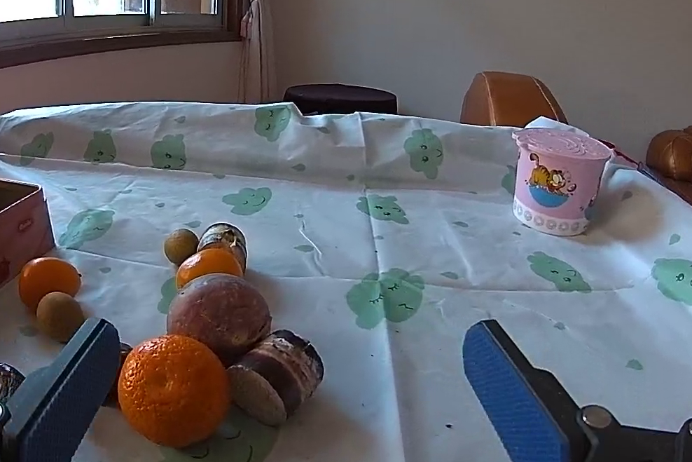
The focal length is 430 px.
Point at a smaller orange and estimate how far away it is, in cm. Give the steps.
Location: (212, 259)
Edge pixels: (177, 271), (236, 259)
Span in the image = √((236 − 177)² + (271 − 259)²) = 60 px
Physical span ≈ 3.6 cm
Depth = focal length × physical span / span in the image = 430 × 3.6 / 60 = 25.8 cm
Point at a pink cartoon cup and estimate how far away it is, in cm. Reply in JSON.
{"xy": [558, 177], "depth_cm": 33.4}
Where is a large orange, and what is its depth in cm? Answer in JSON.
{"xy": [173, 385], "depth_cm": 14.6}
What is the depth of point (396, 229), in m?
0.353
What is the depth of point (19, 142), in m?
0.488
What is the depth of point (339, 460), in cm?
15.1
